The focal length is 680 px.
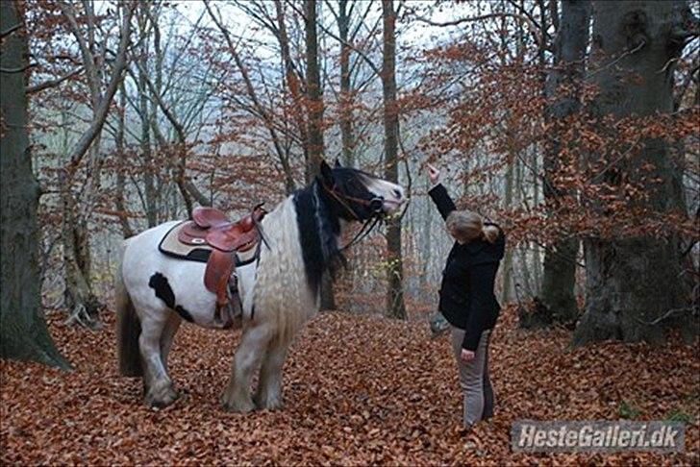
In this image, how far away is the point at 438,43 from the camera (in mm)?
13812

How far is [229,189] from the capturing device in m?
18.7

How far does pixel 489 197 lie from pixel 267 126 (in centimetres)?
807

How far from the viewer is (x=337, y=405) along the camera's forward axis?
245 inches

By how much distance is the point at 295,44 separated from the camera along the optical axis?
19.1m

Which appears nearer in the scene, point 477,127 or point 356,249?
point 477,127

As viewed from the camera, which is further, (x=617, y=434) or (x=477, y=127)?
(x=477, y=127)

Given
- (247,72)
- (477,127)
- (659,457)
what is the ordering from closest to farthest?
1. (659,457)
2. (477,127)
3. (247,72)

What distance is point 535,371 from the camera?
23.6ft

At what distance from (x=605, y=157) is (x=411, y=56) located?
767 centimetres

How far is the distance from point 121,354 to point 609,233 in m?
4.70

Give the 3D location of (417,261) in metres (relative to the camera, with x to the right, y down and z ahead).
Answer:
(2.91, 1.22, 29.03)

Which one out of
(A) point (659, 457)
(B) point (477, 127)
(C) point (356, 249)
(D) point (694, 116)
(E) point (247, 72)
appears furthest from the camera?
(C) point (356, 249)

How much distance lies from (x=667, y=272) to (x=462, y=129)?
3.06 m

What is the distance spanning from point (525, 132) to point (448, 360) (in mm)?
3106

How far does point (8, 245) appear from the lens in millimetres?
7078

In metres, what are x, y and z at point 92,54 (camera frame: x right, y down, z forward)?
(-4.14, -2.89, 10.90)

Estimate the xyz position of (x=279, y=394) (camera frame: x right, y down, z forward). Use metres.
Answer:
(-0.62, 1.42, 5.97)

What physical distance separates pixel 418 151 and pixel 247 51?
27.9ft

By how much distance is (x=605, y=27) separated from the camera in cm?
717

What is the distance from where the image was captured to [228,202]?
19078mm

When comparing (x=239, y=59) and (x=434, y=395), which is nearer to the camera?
(x=434, y=395)

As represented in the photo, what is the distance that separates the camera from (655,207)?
22.3 ft
